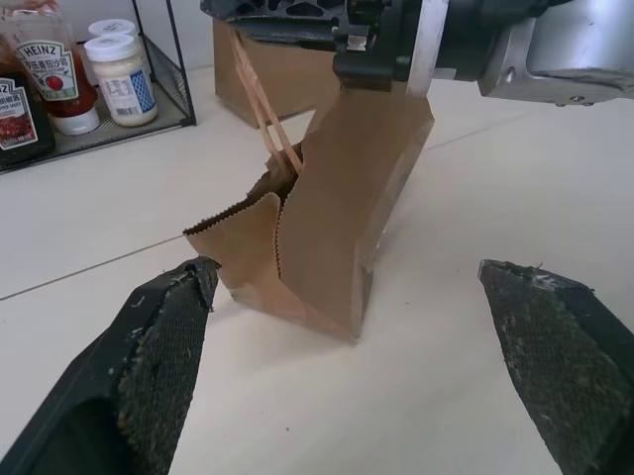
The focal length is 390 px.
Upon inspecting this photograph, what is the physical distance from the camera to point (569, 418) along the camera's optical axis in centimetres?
6.9

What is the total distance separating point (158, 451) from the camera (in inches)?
2.65

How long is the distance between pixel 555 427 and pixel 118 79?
0.538 meters

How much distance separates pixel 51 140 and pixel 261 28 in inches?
16.20

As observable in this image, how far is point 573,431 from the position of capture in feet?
0.221

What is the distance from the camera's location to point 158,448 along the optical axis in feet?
0.219

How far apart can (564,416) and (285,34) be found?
0.161 metres

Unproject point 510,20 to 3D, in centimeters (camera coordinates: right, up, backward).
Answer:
(7.4, 8.4, -14.7)

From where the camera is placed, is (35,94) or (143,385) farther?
(35,94)

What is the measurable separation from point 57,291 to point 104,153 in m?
0.217

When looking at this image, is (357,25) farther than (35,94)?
No

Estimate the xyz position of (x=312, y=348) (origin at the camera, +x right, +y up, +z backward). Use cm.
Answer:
(-0.3, -7.6, -27.4)

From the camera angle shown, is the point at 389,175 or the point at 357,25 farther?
the point at 389,175

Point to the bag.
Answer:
(343, 199)

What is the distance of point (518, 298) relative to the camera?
8.4cm

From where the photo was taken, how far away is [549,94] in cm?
16.8

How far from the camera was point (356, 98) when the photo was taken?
0.562ft

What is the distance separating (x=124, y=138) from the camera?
0.486 m
